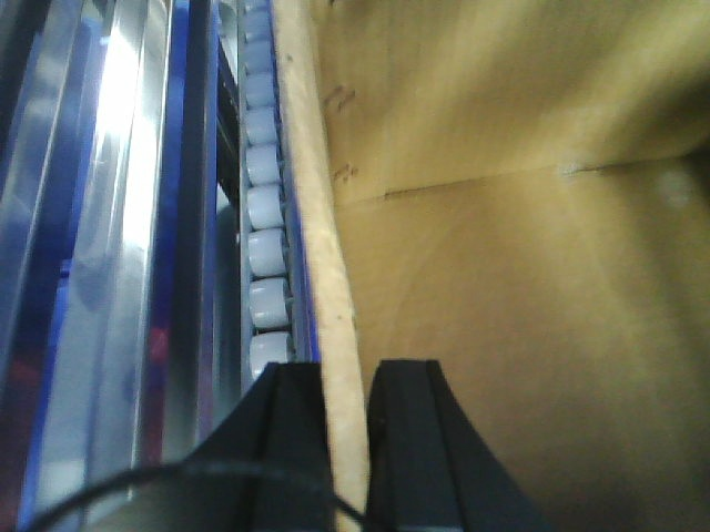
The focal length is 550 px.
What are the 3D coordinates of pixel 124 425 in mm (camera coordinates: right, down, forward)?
(-113, 95, 287)

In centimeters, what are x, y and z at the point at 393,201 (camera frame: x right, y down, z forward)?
(3.1, -2.5, 33.7)

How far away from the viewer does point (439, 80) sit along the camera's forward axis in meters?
0.261

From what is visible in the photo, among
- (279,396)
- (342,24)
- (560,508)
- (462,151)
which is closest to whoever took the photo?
(279,396)

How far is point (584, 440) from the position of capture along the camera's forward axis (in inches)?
10.91

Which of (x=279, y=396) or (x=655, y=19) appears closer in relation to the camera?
(x=279, y=396)

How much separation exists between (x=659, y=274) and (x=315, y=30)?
23.9 cm

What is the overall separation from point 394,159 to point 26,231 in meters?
0.225

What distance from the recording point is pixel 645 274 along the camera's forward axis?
12.45 inches

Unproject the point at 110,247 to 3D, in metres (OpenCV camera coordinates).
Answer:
(-0.140, 0.004, 0.331)

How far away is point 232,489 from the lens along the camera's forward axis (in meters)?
0.073

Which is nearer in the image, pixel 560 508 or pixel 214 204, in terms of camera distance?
pixel 560 508

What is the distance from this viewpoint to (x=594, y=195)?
341mm

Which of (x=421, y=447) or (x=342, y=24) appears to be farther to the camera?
(x=342, y=24)

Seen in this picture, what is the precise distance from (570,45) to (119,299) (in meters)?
0.272

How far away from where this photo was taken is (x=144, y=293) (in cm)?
32.3

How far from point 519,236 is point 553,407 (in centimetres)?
9.8

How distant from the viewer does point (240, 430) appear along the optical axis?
89 millimetres

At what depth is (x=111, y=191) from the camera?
35.5 cm

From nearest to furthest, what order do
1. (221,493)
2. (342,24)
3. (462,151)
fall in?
(221,493)
(342,24)
(462,151)

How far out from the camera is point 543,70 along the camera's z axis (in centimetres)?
26.8

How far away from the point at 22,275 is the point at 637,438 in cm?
34.3

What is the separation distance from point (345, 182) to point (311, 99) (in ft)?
0.644
